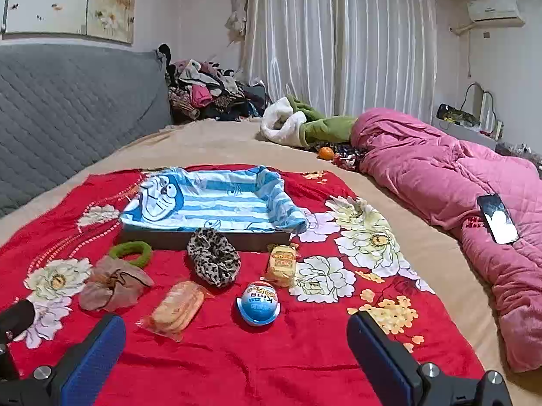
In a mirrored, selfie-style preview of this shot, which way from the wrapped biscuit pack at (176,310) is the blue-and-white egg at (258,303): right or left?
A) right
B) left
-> B
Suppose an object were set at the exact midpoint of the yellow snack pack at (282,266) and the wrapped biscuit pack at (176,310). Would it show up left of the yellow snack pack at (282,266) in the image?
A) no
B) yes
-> B
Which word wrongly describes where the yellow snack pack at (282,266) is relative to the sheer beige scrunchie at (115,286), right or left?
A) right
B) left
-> B
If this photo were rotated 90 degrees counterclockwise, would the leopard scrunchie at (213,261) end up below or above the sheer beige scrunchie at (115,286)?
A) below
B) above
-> B
